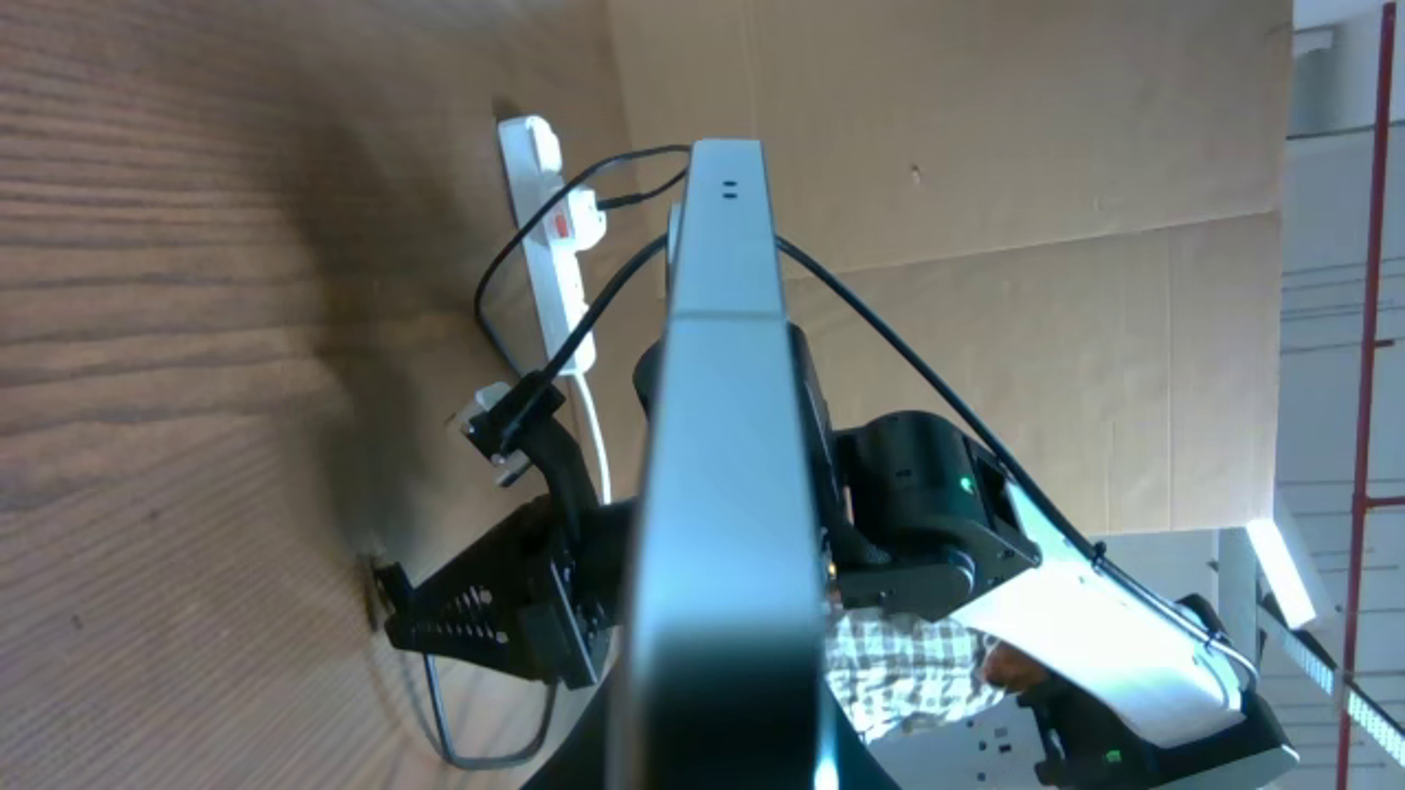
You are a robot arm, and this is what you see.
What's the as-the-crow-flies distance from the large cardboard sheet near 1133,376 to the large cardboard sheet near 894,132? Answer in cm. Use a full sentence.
distance from the large cardboard sheet near 1133,376 to the large cardboard sheet near 894,132 is roughly 45.1 cm
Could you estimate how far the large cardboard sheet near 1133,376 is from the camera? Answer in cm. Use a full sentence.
The depth of the large cardboard sheet near 1133,376 is 93.9 cm.
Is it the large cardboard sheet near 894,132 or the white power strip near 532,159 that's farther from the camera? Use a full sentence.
In this photo, of the large cardboard sheet near 894,132 and the white power strip near 532,159, the more distant one is the large cardboard sheet.
